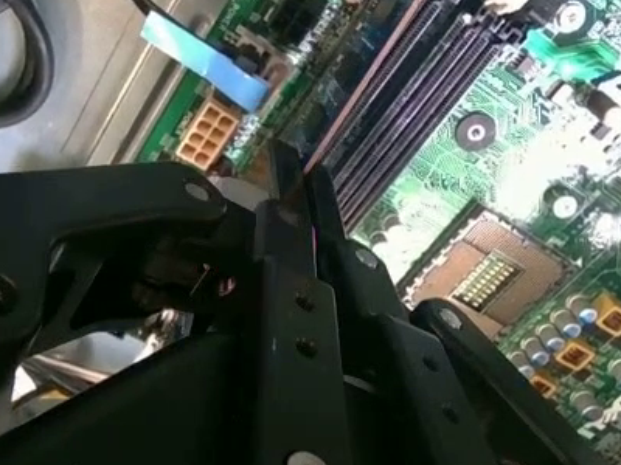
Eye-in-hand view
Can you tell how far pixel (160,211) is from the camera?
around 3.9 in
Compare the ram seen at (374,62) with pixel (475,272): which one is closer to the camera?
the ram seen at (374,62)
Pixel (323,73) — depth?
around 6.5 in
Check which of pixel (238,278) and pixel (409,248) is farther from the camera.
pixel (409,248)
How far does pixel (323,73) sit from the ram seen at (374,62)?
around 0.6 in
